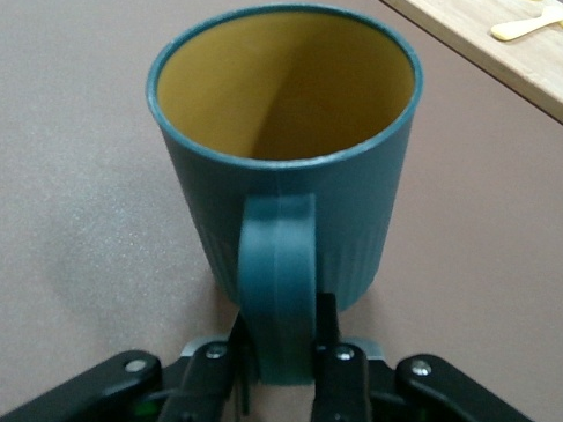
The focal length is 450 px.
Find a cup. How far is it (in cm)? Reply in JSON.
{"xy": [282, 103], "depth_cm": 17.7}
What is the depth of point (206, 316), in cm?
19.0
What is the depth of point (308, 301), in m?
0.104
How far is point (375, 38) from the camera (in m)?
0.150
